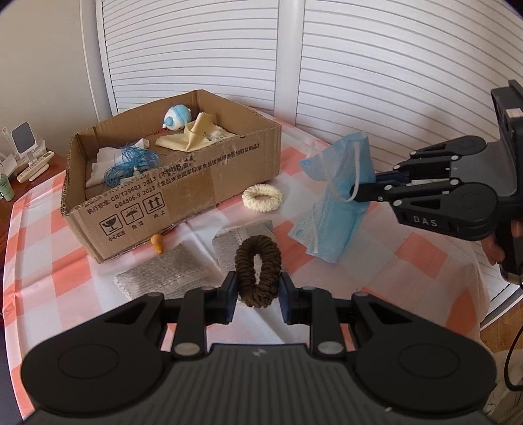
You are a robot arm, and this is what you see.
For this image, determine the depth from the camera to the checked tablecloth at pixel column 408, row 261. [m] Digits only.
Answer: 0.227
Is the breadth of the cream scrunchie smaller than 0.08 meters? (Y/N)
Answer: Y
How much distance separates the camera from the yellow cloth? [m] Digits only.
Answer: 0.325
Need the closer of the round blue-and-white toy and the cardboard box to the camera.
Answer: cardboard box
